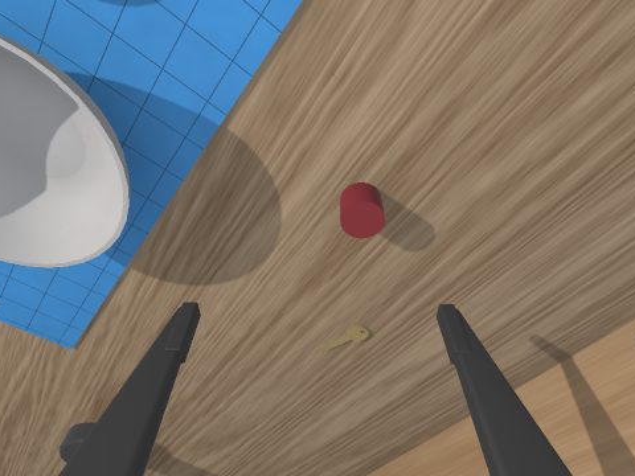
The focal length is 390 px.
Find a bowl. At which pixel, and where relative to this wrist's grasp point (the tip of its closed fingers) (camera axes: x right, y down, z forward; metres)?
[4, 148], offset (-0.197, -0.083, 0.099)

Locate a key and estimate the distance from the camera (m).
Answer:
[352, 333], 0.347 m

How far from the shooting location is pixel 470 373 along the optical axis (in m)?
0.12

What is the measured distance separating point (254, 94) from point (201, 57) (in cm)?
3.4

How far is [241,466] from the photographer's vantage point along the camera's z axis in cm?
51.8

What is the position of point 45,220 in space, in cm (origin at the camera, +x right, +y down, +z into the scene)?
(-18.1, -1.2, 26.2)

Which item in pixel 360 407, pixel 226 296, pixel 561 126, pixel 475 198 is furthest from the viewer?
pixel 360 407

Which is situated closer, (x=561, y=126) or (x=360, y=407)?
(x=561, y=126)

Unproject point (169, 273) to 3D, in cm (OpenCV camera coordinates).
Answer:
(-11.8, 2.8, 31.4)

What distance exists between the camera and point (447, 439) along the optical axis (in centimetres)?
43.9

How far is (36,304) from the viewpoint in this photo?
0.34m

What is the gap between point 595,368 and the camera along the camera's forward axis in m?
0.34

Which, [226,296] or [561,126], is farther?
[226,296]

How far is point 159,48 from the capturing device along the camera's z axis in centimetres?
21.2

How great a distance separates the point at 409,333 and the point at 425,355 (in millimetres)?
36

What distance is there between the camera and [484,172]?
25.2cm

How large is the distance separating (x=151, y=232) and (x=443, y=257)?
0.725 feet

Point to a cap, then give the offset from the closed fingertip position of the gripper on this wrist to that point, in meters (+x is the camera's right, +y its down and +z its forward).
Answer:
(361,210), offset (0.027, -0.044, 0.096)

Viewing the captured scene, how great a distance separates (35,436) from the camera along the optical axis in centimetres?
48.4

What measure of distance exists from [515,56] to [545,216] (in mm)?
116
